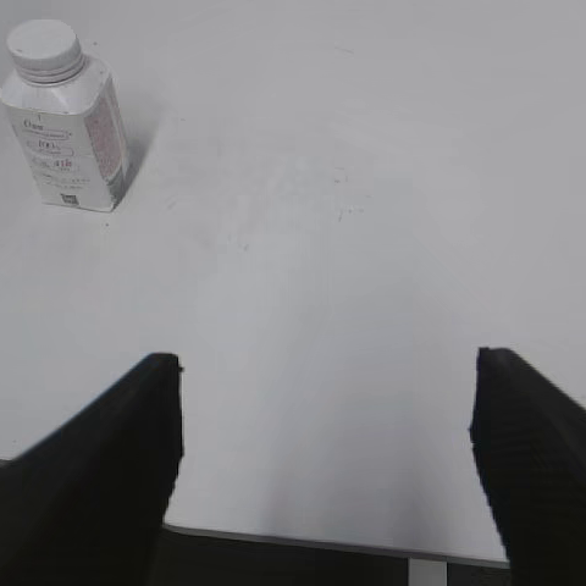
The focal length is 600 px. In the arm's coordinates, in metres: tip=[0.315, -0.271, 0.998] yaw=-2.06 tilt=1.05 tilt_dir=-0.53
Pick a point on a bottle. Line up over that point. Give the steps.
Bottle: at (67, 142)
Where the gripper would land: (288, 584)
Error right in the image ≈ -0.151 m
Error up in the image ≈ 0.246 m
Image right, in the arm's axes = (cos(yaw), sin(yaw)) = (cos(-2.06), sin(-2.06)) = (-0.470, -0.883)
Image up, in the arm's axes = (-sin(yaw), cos(yaw)) = (0.883, -0.470)
Move = error right * image right + error up * image up = -0.151 * (-0.470, -0.883) + 0.246 * (0.883, -0.470) = (0.288, 0.018) m
New position = tip + move = (0.315, -0.271) + (0.288, 0.018) = (0.603, -0.253) m
Length of the move = sqrt(0.288^2 + 0.018^2) = 0.289 m
Lined up before moving (within 0.02 m)? 0.289 >= 0.02, so no
